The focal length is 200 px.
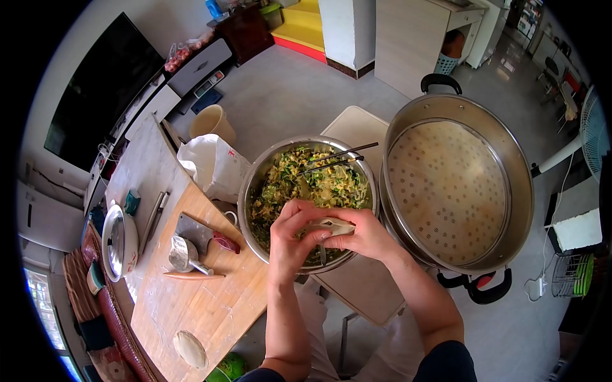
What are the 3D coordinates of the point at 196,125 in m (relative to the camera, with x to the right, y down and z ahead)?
(-0.789, -0.487, 1.046)

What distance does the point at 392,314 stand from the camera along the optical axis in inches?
17.13

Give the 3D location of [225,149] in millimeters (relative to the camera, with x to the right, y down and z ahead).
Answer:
(-343, -188, 661)

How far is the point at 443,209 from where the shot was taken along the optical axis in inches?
12.87

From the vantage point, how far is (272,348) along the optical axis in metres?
0.29

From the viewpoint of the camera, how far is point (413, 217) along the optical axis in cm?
34.0

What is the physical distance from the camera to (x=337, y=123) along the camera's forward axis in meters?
0.60

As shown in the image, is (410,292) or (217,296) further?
(217,296)

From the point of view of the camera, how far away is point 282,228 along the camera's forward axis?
0.28 meters

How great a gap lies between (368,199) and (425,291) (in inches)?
9.91

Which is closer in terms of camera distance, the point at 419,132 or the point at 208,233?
the point at 419,132

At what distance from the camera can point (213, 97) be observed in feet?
4.35

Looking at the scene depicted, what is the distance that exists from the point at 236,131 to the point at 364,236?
120.5 centimetres

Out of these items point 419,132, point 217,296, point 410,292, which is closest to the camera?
point 410,292

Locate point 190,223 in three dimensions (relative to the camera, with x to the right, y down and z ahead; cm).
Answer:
(-42.3, 8.1, 55.7)

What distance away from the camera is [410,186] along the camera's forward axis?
35.2 centimetres

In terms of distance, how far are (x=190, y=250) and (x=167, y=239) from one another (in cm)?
20.5

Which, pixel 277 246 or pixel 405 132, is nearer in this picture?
pixel 277 246

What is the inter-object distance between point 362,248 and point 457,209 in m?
0.22

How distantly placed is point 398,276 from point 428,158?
24.7 cm

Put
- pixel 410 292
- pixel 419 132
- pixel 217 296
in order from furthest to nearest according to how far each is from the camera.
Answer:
1. pixel 217 296
2. pixel 419 132
3. pixel 410 292

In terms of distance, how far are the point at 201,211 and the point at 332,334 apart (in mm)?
835

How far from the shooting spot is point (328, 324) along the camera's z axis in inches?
34.48
